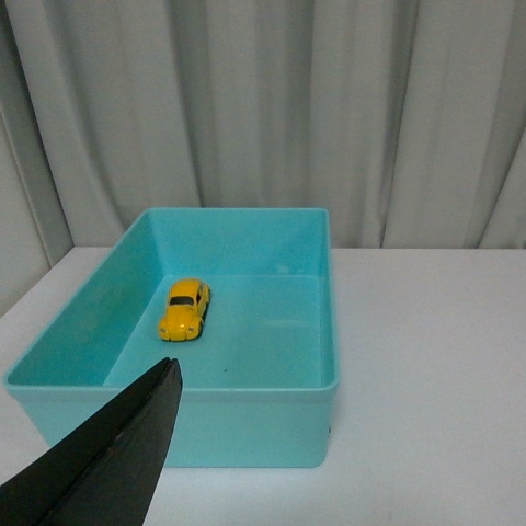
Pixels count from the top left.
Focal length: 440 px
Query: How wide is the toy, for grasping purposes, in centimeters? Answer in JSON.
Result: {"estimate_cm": 4.3}
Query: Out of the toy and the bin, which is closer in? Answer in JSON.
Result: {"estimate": "bin"}
